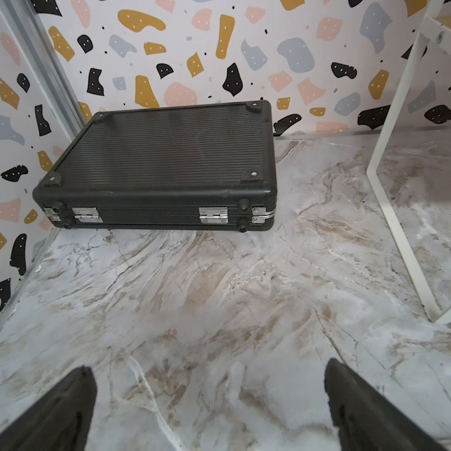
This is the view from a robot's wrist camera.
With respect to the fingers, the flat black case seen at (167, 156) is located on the left.
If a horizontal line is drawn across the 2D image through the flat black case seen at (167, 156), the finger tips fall below it.
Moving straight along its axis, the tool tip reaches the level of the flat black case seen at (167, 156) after 26.7 centimetres.
